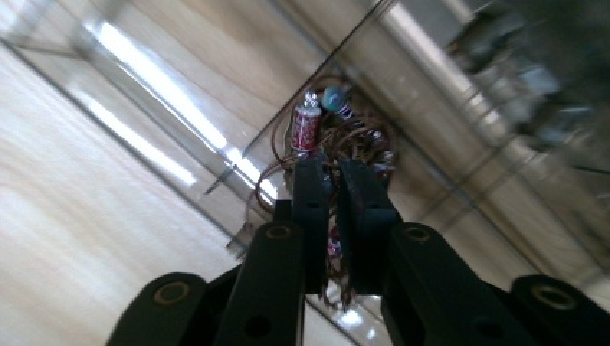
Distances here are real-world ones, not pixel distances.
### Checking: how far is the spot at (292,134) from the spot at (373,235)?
61 millimeters

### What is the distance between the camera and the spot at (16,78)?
125 millimeters

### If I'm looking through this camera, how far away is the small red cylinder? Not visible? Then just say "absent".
107 millimeters

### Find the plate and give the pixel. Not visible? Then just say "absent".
absent

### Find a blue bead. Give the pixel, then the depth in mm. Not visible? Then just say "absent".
(333,100), 118 millimeters

